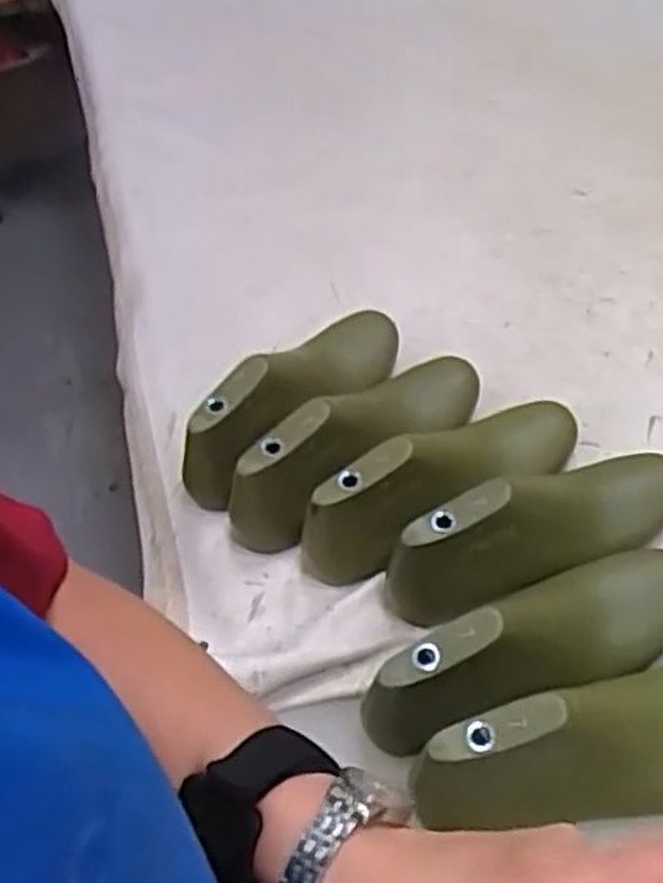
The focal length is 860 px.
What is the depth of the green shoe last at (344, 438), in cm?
66.4
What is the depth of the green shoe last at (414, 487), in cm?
64.0
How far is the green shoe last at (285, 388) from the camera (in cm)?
69.5
